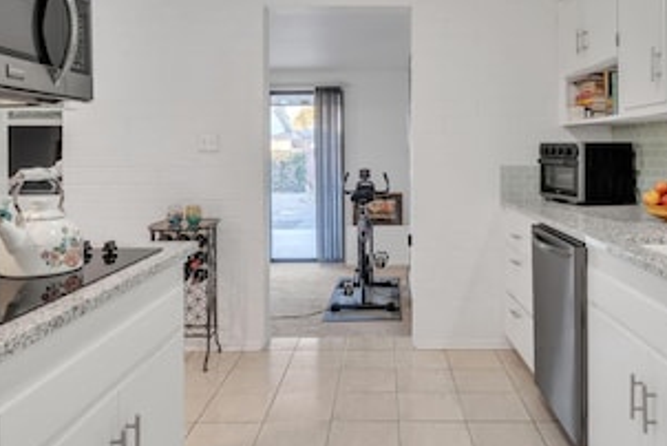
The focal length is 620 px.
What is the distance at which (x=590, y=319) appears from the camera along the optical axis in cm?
226

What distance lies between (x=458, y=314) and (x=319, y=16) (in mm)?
2416

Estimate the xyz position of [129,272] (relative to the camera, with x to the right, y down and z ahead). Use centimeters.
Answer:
(-52, 12, 167)

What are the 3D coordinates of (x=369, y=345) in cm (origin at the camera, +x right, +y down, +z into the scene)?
(24, 74, 395)

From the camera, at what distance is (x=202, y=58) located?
12.2 feet

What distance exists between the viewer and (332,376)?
135 inches

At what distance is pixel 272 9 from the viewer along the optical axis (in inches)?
147

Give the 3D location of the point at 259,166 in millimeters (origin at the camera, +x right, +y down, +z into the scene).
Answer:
(-434, -358, 3755)

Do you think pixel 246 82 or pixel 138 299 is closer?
pixel 138 299

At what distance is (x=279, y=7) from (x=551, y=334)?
2.44 m

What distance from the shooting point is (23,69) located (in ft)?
4.98

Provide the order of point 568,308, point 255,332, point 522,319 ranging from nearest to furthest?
point 568,308, point 522,319, point 255,332

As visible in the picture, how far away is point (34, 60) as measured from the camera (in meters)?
1.59

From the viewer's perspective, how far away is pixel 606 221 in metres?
2.61

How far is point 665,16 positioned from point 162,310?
2103 millimetres

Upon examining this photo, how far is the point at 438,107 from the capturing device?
3681 mm

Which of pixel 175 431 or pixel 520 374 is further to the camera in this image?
pixel 520 374

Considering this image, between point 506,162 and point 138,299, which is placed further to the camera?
point 506,162

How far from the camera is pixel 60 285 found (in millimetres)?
1521

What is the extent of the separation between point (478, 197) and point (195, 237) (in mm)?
1690

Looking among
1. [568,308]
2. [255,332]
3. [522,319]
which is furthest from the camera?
[255,332]

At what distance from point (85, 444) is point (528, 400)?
222 cm

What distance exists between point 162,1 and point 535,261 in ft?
8.65
